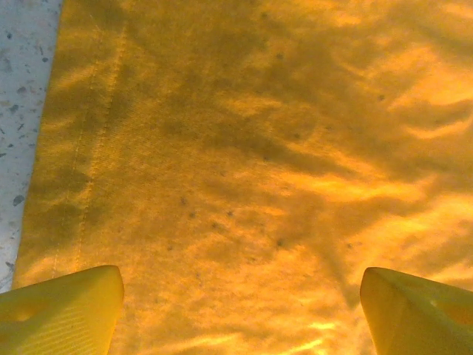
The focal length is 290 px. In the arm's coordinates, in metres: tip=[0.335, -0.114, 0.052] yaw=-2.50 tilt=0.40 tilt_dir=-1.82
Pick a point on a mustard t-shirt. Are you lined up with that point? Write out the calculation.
Mustard t-shirt: pixel (258, 163)
Going straight down, the gripper lands at: (215, 238)
Offset right in the picture ≈ 0.019 m
Offset up in the picture ≈ 0.032 m
Picture right, in the arm's axes = (cos(yaw), sin(yaw)) = (cos(-2.50), sin(-2.50)) = (-0.801, -0.598)
Picture up, in the arm's axes = (-sin(yaw), cos(yaw)) = (0.598, -0.801)
Move = offset right * picture right + offset up * picture up = 0.019 * (-0.801, -0.598) + 0.032 * (0.598, -0.801) = (0.004, -0.037) m
New position = tip + move = (0.335, -0.114) + (0.004, -0.037) = (0.339, -0.151) m
Distance to move = sqrt(0.004^2 + (-0.037)^2) = 0.037 m
Lined up (within 0.02 m)? 0.037 >= 0.02, so no
